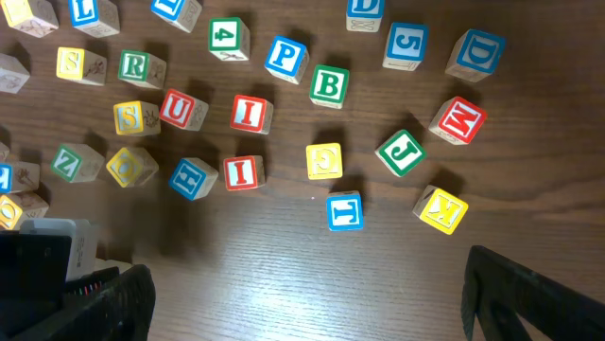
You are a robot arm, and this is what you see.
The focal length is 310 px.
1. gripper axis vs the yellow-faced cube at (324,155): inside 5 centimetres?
yes
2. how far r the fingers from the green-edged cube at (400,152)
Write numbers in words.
nineteen centimetres
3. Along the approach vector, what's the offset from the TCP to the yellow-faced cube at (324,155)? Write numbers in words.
eighteen centimetres
